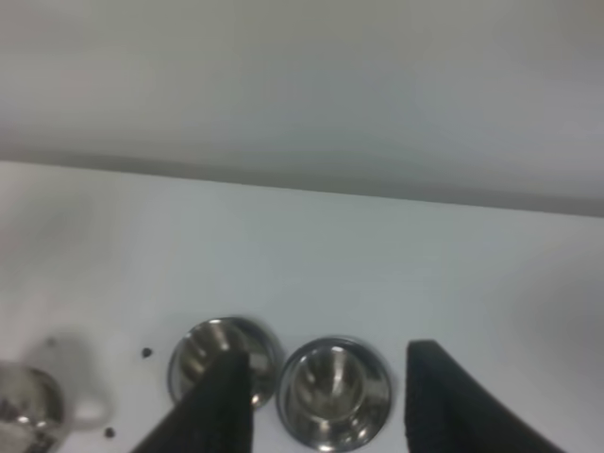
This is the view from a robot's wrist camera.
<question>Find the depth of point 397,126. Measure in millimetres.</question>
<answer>Point 397,126 sits about 535 millimetres away.</answer>
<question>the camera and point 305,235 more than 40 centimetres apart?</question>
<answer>Yes.</answer>
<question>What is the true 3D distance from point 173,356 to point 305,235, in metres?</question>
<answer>It comes to 0.170 metres.</answer>
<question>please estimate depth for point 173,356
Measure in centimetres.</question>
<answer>About 50.5 centimetres from the camera.</answer>
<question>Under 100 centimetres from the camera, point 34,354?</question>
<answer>Yes.</answer>
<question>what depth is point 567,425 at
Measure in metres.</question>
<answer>Looks like 0.442 metres.</answer>
